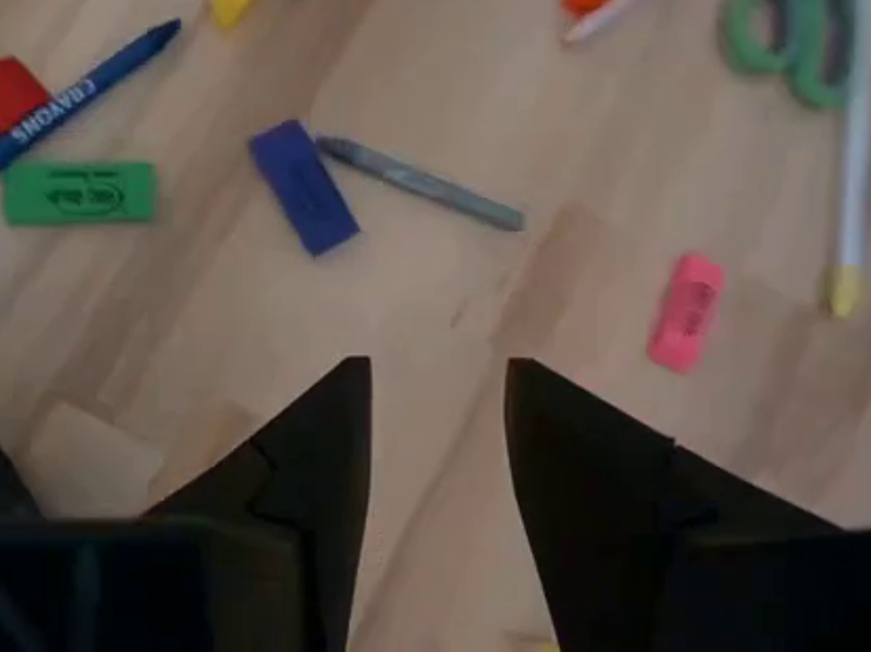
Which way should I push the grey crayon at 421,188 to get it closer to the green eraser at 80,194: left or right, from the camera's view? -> left
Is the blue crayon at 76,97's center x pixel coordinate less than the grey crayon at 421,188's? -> yes
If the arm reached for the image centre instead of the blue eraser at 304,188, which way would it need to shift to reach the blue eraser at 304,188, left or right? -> left
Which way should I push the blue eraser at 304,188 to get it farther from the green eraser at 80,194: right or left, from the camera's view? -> right
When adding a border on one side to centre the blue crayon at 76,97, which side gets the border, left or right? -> left
